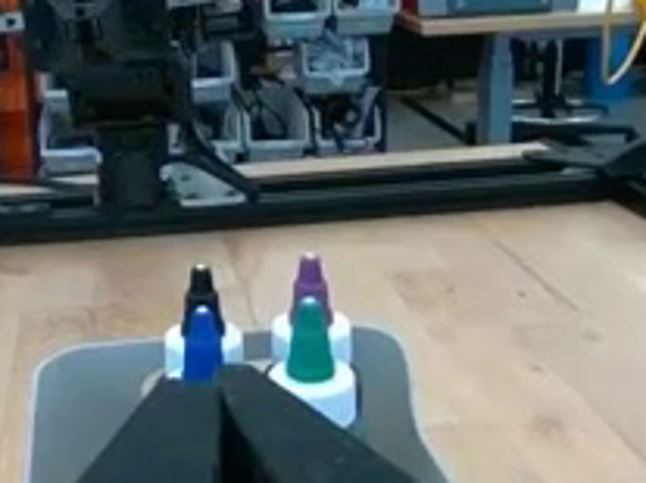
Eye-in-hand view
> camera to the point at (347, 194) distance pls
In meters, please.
0.790 meters
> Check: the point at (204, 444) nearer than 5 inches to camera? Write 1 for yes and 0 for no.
1
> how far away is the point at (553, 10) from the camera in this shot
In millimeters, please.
2364 millimeters
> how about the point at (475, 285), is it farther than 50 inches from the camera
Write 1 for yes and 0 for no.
0
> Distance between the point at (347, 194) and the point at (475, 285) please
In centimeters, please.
15.9 centimeters
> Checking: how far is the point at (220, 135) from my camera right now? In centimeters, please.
240.0 centimeters
